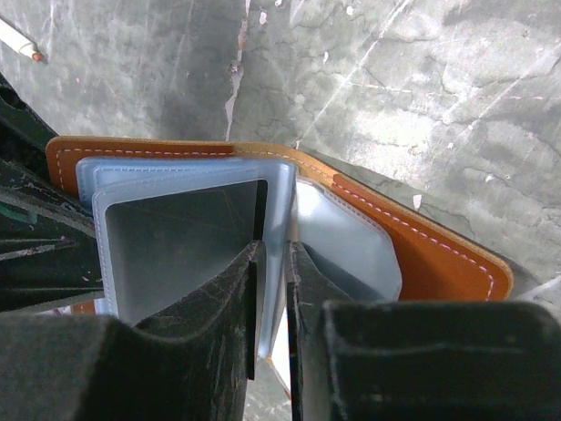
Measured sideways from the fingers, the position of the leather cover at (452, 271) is two inches right.
